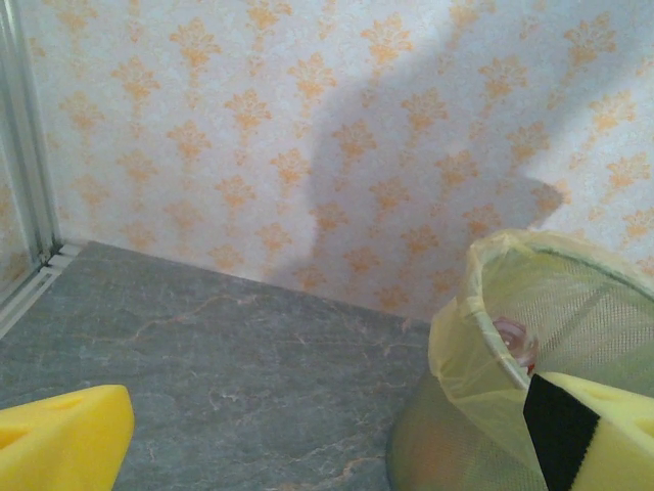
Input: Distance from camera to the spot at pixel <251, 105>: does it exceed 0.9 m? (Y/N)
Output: N
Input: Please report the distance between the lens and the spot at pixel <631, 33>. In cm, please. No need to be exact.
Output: 43
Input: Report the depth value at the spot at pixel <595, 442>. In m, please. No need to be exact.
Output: 0.07
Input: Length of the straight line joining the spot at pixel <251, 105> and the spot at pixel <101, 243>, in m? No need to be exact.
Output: 0.36
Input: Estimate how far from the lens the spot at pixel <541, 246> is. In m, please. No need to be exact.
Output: 0.43
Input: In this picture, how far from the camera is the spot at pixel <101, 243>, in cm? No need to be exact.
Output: 66
